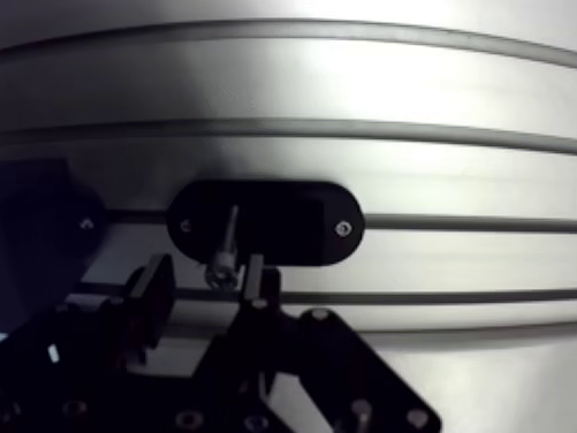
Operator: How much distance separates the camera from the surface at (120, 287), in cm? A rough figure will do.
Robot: Looks like 26 centimetres.
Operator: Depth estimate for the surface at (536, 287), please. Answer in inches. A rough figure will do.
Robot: It's 10 inches away.
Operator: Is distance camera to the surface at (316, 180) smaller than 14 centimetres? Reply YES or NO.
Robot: NO
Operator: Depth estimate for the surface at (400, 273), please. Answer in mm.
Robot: 247 millimetres from the camera.
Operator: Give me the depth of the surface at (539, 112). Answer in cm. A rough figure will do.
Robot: Roughly 21 centimetres from the viewpoint.
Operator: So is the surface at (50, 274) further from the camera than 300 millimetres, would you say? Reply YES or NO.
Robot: NO
